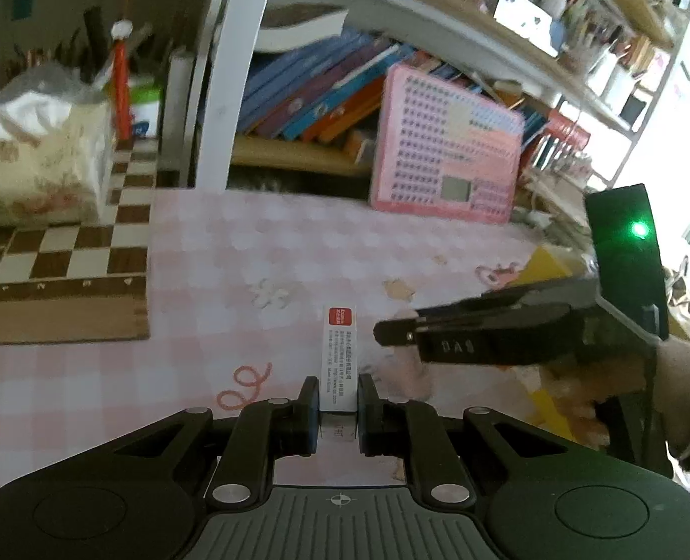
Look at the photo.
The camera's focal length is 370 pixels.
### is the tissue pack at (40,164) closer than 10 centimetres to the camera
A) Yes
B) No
B

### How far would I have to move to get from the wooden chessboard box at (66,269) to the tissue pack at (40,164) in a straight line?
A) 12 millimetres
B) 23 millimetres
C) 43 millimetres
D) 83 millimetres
D

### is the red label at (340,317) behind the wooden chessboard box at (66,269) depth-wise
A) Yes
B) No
B

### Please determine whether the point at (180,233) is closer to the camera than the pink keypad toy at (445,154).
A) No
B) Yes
B

